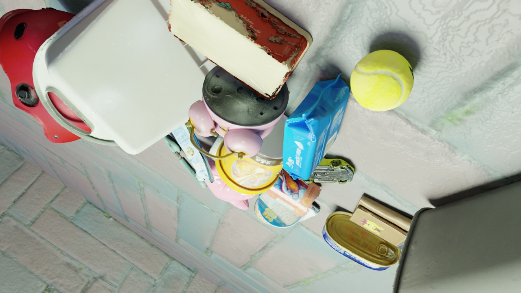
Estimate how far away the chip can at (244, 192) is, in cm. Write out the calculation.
Edges: (206, 183), (318, 195)
Real size parallel to the image plane ≈ 21.5 cm
Apparent size = √((318 - 206)² + (195 - 183)²) = 113 px
Focal length ≈ 370 px
Depth = focal length × real size / apparent size = 370 × 21.5 / 113 = 70.4 cm
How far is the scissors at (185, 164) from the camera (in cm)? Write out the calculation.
Edges: (165, 136), (204, 188)
Real size parallel to the image plane ≈ 15.2 cm
Apparent size = √((204 - 165)² + (188 - 136)²) = 65 px
Depth = focal length × real size / apparent size = 370 × 15.2 / 65 = 86.5 cm
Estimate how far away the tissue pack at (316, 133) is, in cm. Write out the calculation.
Edges: (342, 79), (283, 169)
Real size parallel to the image plane ≈ 14.7 cm
Apparent size = √((342 - 283)² + (169 - 79)²) = 108 px
Depth = focal length × real size / apparent size = 370 × 14.7 / 108 = 50.4 cm
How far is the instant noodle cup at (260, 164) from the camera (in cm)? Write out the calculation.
Edges: (214, 164), (286, 117)
Real size parallel to the image plane ≈ 14.2 cm
Apparent size = √((286 - 214)² + (164 - 117)²) = 86 px
Depth = focal length × real size / apparent size = 370 × 14.2 / 86 = 61.1 cm
